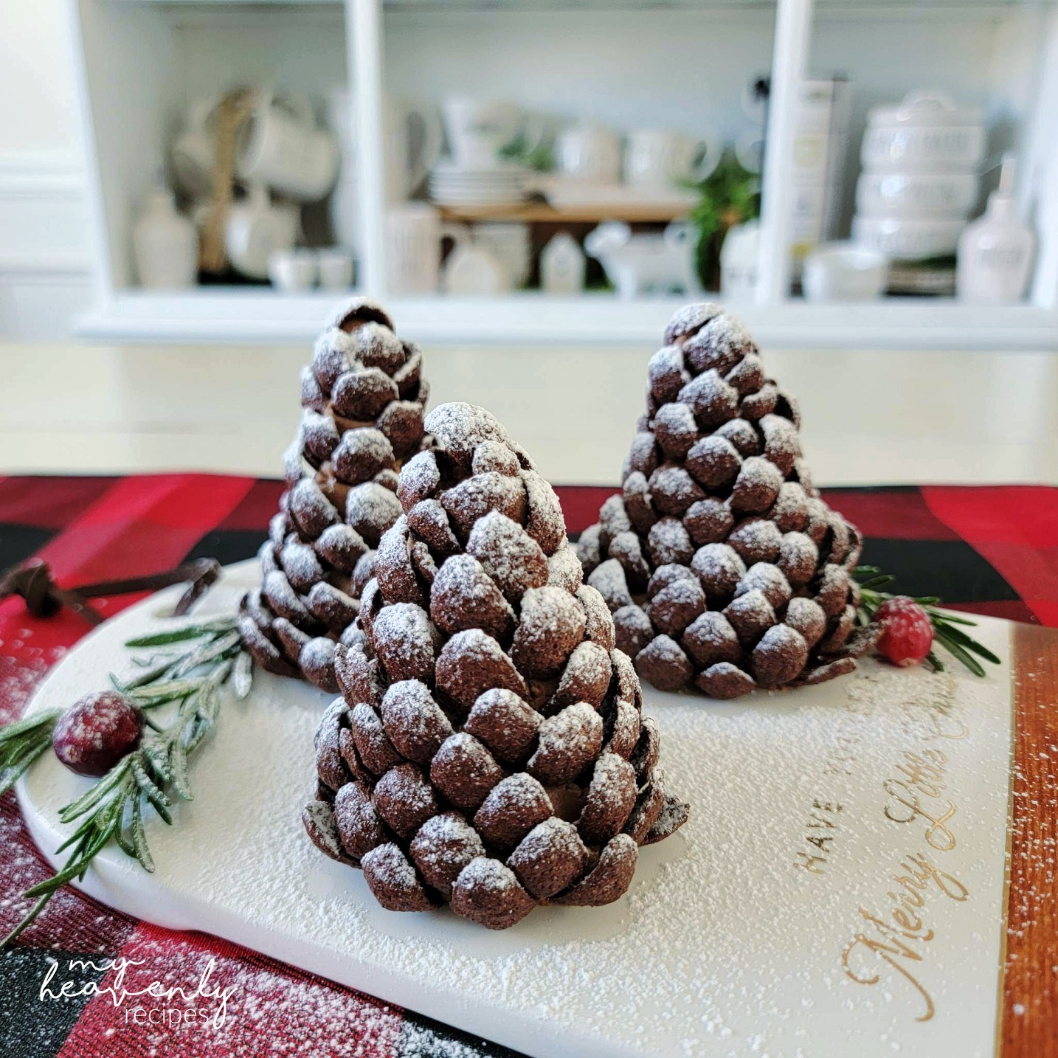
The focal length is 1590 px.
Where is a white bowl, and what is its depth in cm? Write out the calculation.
Location: (916, 195)
Edges: (856, 195), (977, 195)
Span in pixels = 977 - 856 = 121 px
Physical span ≈ 14.4 cm
Distance from the camera = focal length * physical span / span in pixels = 1590 * 14.4 / 121 = 189.2 cm
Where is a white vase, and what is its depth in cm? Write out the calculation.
Location: (164, 244)
Edges: (156, 189), (170, 289)
Span in pixels = sqrt((170 - 156)^2 + (289 - 189)^2) = 101 px
Physical span ≈ 12.3 cm
Distance from the camera = focal length * physical span / span in pixels = 1590 * 12.3 / 101 = 193.6 cm
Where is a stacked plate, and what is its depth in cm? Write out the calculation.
Location: (477, 184)
Edges: (429, 184), (527, 184)
Span in pixels = 527 - 429 = 98 px
Physical span ≈ 12.1 cm
Distance from the camera = focal length * physical span / span in pixels = 1590 * 12.1 / 98 = 196.3 cm
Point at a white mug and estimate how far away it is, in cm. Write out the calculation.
Location: (287, 149)
Edges: (252, 113), (326, 192)
Span in pixels = sqrt((326 - 252)^2 + (192 - 113)^2) = 108 px
Physical span ≈ 13.5 cm
Distance from the camera = focal length * physical span / span in pixels = 1590 * 13.5 / 108 = 198.8 cm
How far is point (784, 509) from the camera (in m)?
1.034
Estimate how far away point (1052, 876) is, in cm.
94.9
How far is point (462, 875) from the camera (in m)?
0.925
